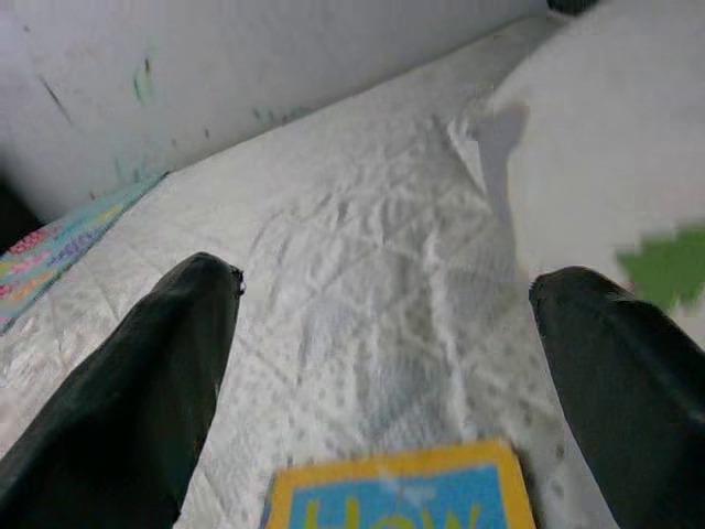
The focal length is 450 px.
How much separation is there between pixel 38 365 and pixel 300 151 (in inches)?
24.97

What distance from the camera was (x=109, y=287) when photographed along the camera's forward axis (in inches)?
32.70

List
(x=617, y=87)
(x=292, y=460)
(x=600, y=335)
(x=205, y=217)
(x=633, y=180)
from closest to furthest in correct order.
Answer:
(x=600, y=335), (x=633, y=180), (x=617, y=87), (x=292, y=460), (x=205, y=217)

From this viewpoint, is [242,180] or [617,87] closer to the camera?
[617,87]

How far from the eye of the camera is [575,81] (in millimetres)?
300

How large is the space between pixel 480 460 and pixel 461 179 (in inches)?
15.68

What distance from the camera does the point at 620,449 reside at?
73 mm

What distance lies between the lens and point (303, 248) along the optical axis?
2.014ft

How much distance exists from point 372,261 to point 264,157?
0.695m

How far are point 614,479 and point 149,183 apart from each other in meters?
1.551

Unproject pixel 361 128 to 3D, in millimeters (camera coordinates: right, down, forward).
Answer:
(19, -281, 958)

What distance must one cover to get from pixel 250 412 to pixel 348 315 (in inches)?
5.06

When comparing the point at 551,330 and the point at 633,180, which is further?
the point at 633,180

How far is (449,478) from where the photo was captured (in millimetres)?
271

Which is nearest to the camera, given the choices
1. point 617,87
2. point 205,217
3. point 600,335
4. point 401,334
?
point 600,335

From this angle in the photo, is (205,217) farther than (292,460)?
Yes

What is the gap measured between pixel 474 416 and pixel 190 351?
0.274 meters

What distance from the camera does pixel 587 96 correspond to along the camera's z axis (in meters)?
0.273

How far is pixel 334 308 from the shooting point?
47.1 cm

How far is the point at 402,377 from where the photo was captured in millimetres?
358

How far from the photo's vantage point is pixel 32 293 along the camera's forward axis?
1.012 meters

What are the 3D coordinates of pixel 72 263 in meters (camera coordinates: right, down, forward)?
(-0.674, 0.007, 1.085)

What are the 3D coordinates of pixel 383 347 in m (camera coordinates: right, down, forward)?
(0.027, 0.076, 0.394)
